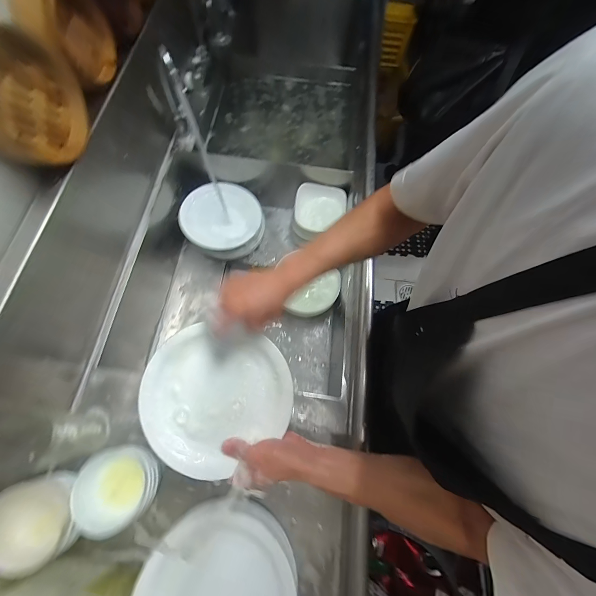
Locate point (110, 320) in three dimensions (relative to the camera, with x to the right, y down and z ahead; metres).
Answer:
(-0.417, 0.051, 0.622)

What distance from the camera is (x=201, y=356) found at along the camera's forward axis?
44.3 centimetres

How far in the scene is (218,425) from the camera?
43.5cm

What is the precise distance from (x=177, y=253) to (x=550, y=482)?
3.025ft

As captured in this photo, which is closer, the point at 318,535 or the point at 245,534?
the point at 245,534

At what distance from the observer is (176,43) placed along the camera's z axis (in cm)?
85.1

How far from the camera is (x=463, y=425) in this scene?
0.269 metres

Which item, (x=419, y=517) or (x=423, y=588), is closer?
(x=419, y=517)

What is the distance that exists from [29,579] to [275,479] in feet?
1.092

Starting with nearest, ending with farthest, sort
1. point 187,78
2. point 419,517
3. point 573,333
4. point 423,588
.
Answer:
point 573,333, point 419,517, point 423,588, point 187,78

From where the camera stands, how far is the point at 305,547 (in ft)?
1.610

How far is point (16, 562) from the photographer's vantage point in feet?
1.209

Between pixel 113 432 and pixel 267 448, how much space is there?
33.2cm

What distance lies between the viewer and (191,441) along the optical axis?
43.0 centimetres

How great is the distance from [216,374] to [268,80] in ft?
3.552

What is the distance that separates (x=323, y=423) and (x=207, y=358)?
26.9 centimetres

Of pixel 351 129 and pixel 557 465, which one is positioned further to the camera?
pixel 351 129

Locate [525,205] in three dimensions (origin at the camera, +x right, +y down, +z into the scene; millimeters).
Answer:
(144, -59, 177)

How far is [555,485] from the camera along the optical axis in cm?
18.0

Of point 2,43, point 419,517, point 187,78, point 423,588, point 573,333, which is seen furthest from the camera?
point 187,78

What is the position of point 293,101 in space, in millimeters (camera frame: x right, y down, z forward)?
(-16, -670, 951)

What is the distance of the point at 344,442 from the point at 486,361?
1.317 ft

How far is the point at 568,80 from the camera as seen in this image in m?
0.142
